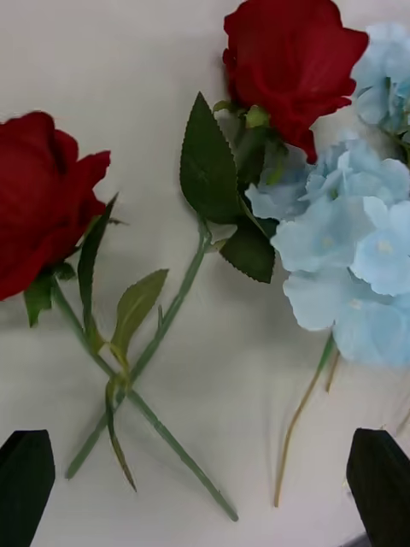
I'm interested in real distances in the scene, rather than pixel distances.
<question>Calculate the distance from the spot at column 323, row 315 to the spot at column 291, row 462. Reply in plain English.</question>
<answer>The segment joining the spot at column 323, row 315 and the spot at column 291, row 462 has a length of 18.4 cm.</answer>
<question>Estimate the real-world distance between the spot at column 135, row 483 and the spot at column 98, row 152. Reply in plain English.</question>
<answer>The straight-line distance between the spot at column 135, row 483 and the spot at column 98, row 152 is 21.6 cm.</answer>
<question>What's the depth to the spot at column 107, row 457? Reply in plain English.</question>
<answer>Along the camera's viewing axis, the spot at column 107, row 457 is 21.6 cm out.</answer>
<question>depth of the spot at column 275, row 33
Reply in plain English.</question>
<answer>The depth of the spot at column 275, row 33 is 17.0 cm.</answer>
<question>How far is the spot at column 291, row 462 from where the picture was taken? Reply in plain English.</question>
<answer>Looking through the camera, the spot at column 291, row 462 is about 28.7 cm away.</answer>
<question>is the spot at column 135, row 483 nearer to camera compared to the spot at column 52, row 35
Reply YES or NO.</question>
<answer>NO</answer>
<question>The spot at column 98, row 152 is how far from the camera? Reply in plain English.</question>
<answer>The camera sees the spot at column 98, row 152 at a depth of 19.0 cm.</answer>
<question>Can you tell how far the spot at column 323, row 315 is from the camera? Reply in plain English.</question>
<answer>From the look of it, the spot at column 323, row 315 is 17.1 cm from the camera.</answer>
